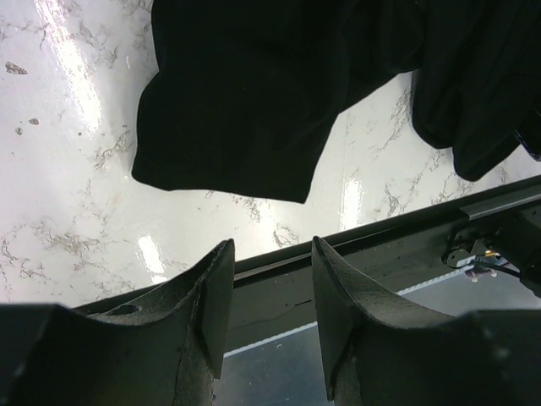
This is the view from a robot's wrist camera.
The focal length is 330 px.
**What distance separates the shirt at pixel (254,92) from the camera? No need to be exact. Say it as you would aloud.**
Twenty-two centimetres.

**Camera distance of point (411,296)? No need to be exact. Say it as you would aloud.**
Fifty-two centimetres.

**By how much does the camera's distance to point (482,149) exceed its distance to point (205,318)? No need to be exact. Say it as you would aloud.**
Twenty-three centimetres.

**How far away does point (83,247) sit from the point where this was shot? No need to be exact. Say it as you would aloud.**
Twenty-nine centimetres.

